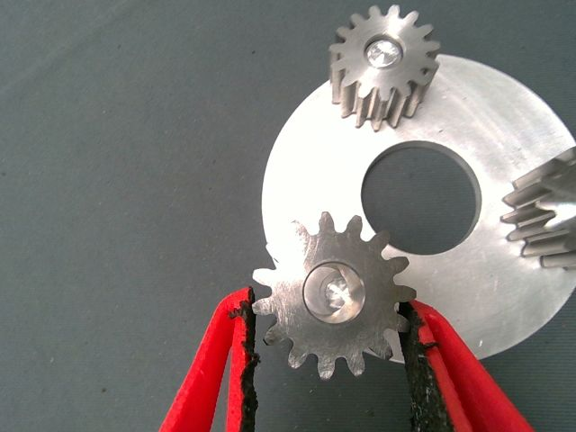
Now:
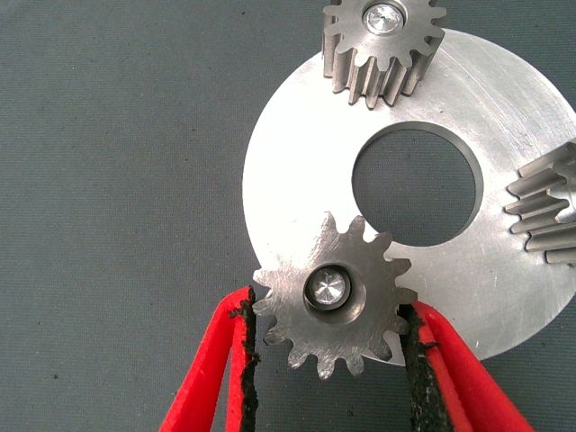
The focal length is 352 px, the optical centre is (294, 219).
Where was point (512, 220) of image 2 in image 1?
[509, 228]
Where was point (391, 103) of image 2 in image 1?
[394, 125]
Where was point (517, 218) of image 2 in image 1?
[513, 226]
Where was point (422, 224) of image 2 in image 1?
[428, 236]
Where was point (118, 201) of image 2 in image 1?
[150, 229]
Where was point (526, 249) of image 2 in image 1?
[523, 255]
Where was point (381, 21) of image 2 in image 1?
[381, 55]
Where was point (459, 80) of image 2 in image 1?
[454, 102]
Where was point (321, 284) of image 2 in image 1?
moved
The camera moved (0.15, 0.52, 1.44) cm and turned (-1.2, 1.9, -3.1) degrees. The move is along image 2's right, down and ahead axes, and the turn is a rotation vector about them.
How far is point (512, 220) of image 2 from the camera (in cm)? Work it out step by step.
Same point in image 1: (509, 228)
Lens distortion: small
Without the rotation = (509, 228) rotated by (1.2, -1.9, 3.1) degrees = (493, 232)
Shift in x = 493 − 512 = -19 px
Pixels from centre = 493 − 294 = 199 px
Depth = (focal length × move right − pixels from centre × move ahead) / shift = (352 × 0.15 − 199 × 1.44) / (-19) = (52.8 − 286.56) / (-19) = -233.76 / (-19) = 12.3 cm
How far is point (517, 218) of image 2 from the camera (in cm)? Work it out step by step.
Same point in image 1: (513, 226)
Lens distortion: small
Without the rotation = (513, 226) rotated by (1.2, -1.9, 3.1) degrees = (497, 230)
Shift in x = 497 − 517 = -20 px
Pixels from centre = 497 − 294 = 203 px
Depth = (focal length × move right − pixels from centre × move ahead) / shift = (352 × 0.15 − 203 × 1.44) / (-20) = (52.8 − 292.32) / (-20) = -239.52 / (-20) = 12.0 cm
